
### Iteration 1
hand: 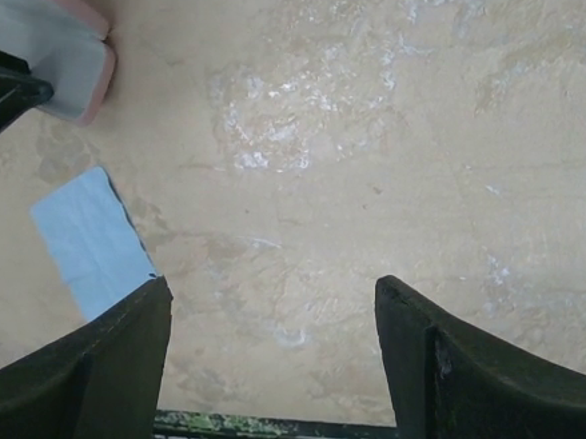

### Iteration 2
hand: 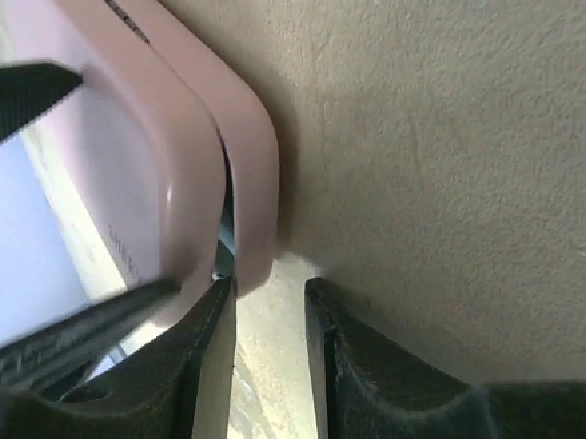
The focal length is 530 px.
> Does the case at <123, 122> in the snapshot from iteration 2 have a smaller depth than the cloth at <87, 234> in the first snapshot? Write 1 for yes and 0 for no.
1
